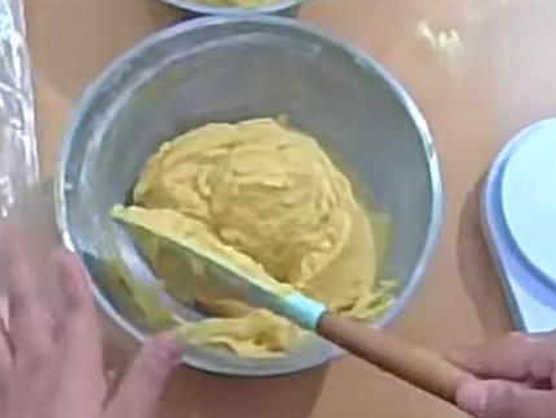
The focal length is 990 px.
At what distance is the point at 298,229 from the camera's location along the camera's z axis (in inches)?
23.70

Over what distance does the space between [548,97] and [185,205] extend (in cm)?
27.6

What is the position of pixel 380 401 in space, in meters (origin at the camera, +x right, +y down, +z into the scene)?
(0.073, 0.138, 0.728)

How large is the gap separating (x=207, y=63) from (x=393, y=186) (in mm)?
144

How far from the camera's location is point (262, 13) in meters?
0.62

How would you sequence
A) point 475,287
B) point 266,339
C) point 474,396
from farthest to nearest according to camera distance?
point 475,287 > point 266,339 > point 474,396

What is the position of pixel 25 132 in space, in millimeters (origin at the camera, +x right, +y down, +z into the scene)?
(-168, -51, 649)

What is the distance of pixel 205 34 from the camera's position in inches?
24.37

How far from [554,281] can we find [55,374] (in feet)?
1.04

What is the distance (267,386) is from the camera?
59.8 cm

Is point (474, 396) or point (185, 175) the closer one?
point (474, 396)

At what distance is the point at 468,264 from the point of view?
2.161 ft

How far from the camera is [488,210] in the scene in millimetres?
649

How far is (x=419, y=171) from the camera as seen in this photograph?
23.67 inches

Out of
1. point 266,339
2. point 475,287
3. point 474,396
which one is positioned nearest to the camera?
point 474,396

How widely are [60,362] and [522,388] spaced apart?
0.22 m

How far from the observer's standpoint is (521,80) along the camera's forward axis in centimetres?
71.4

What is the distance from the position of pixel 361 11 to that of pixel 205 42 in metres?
0.15

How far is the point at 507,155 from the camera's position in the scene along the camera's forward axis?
651 mm

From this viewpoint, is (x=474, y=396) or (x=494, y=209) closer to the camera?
(x=474, y=396)

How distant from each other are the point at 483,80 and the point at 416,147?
0.14 m

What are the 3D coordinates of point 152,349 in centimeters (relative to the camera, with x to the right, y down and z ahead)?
(-6.3, 7.1, 50.2)

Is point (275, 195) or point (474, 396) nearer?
point (474, 396)
